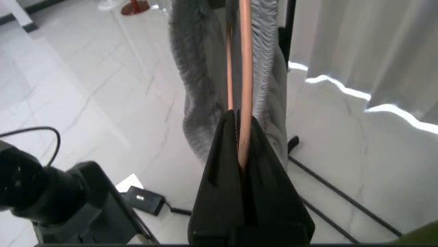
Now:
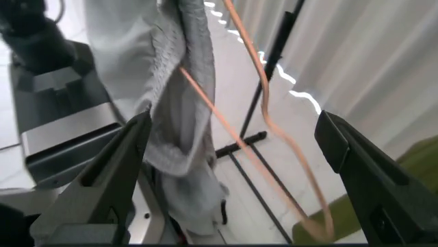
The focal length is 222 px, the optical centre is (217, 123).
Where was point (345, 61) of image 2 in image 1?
[354, 31]
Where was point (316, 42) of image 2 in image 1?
[315, 24]
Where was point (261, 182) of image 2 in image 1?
[312, 193]
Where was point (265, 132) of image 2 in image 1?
[296, 137]
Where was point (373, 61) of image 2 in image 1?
[387, 22]
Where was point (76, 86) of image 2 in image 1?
[99, 221]
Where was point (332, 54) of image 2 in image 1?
[337, 29]
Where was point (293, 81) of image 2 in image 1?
[305, 69]
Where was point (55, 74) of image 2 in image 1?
[74, 219]
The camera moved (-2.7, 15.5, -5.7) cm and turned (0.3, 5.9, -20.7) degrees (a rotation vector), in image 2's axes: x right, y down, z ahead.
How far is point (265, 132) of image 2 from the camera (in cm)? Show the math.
Same point in image 1: (296, 137)
Lens distortion: small
With the camera's turn undone = (296, 137) rotated by (-0.3, -5.9, 20.7) degrees = (262, 160)
Disparity in y = 160 - 132 = 28 px
Pixels from centre = 160 - 123 = 37 px
Depth = (focal length * move down - pixels from centre * move ahead) / disparity = (222 * 15.5 - 37 * (-5.7)) / 28 = (3441 - (-210.9)) / 28 = 3651.9 / 28 = 130.4 cm
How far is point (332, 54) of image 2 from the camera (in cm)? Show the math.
Same point in image 1: (337, 29)
Lens distortion: small
With the camera's turn undone = (337, 29) rotated by (-0.3, -5.9, 20.7) degrees = (332, 77)
Disparity in y = 77 - 54 = 23 px
Pixels from centre = 77 - 123 = -46 px
Depth = (focal length * move down - pixels from centre * move ahead) / disparity = (222 * 15.5 - (-46) * (-5.7)) / 23 = (3441 - 262.2) / 23 = 3178.8 / 23 = 138.2 cm
